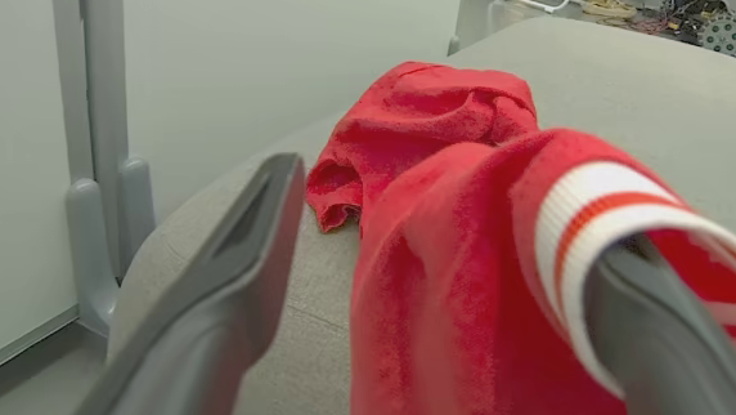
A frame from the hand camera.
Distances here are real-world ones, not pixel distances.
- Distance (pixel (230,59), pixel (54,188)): 290mm
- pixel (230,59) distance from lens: 867mm
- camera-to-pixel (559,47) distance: 977mm
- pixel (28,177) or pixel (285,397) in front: Pixel (285,397)
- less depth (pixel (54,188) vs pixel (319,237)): Pixel (319,237)
